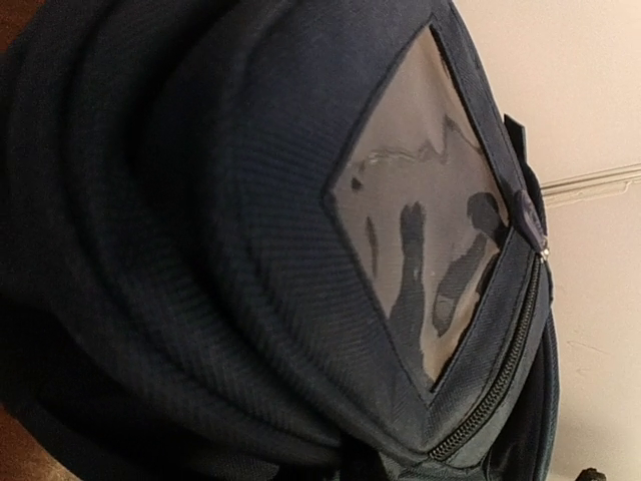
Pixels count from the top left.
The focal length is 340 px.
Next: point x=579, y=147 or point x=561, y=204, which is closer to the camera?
Point x=579, y=147

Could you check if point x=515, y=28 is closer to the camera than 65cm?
Yes

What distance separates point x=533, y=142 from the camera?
64cm

